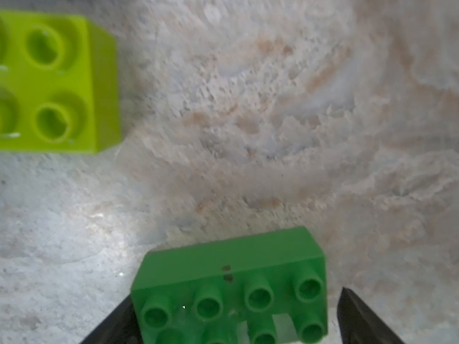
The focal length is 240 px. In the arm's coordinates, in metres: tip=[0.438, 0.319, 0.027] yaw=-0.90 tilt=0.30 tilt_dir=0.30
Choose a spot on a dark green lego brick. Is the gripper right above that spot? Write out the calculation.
Dark green lego brick: at (223, 298)
Going straight down, the gripper lands at: (240, 299)
Gap right in the image ~ -0.006 m
Gap up in the image ~ 0.013 m
Image right, in the arm's axes = (cos(yaw), sin(yaw)) = (cos(-0.90), sin(-0.90)) = (0.622, -0.783)
Image up, in the arm's axes = (-sin(yaw), cos(yaw)) = (0.783, 0.622)
Move = gap right * image right + gap up * image up = -0.006 * (0.622, -0.783) + 0.013 * (0.783, 0.622) = (0.006, 0.013) m
New position = tip + move = (0.438, 0.319) + (0.006, 0.013) = (0.444, 0.332) m
Length of the move = sqrt(0.006**2 + 0.013**2) = 0.014 m
Lined up (within 0.02 m)? 0.014 < 0.02, so yes
